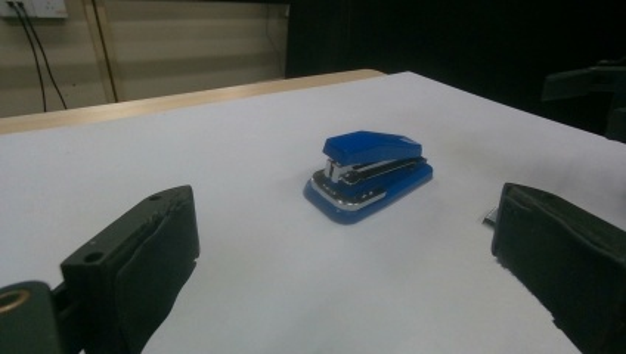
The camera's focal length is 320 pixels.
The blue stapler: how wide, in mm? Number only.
69
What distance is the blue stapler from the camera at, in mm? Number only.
278
